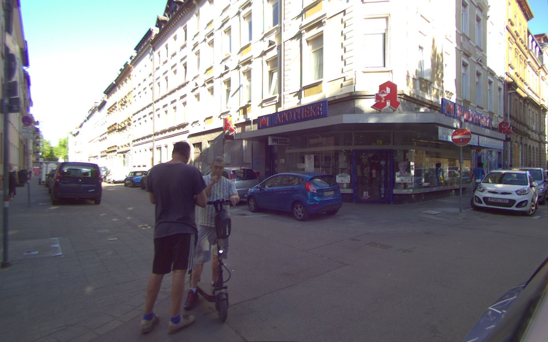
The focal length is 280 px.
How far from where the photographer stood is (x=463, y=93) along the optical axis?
15.8 metres

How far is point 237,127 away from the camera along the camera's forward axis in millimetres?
18373

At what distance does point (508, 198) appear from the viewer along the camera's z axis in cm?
939

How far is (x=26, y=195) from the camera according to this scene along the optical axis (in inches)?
632

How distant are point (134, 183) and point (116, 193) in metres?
6.59

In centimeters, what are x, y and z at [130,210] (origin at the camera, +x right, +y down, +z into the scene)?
(-527, 157, 1068)

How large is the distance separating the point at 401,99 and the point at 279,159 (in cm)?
644

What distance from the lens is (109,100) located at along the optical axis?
171 ft

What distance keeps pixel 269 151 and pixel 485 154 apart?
14.1 m

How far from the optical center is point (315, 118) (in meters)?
10.9

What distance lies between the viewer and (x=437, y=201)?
12.2m

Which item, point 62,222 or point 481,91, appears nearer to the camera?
point 62,222

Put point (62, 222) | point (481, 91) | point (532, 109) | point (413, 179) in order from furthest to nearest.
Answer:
point (532, 109) > point (481, 91) > point (413, 179) > point (62, 222)

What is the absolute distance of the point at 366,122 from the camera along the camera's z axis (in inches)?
403

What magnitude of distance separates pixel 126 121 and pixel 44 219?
3726 centimetres

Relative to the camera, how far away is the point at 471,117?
12070 millimetres

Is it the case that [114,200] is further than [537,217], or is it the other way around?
[114,200]

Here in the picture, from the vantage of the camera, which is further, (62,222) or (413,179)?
(413,179)

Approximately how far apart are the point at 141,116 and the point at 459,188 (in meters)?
34.5

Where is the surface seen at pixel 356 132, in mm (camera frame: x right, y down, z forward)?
(3998, -1548, 13064)

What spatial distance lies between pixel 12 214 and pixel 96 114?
65021mm

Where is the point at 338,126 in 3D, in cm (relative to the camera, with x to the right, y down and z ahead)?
(270, -158, 1118)

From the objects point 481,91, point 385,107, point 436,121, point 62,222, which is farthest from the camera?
point 481,91
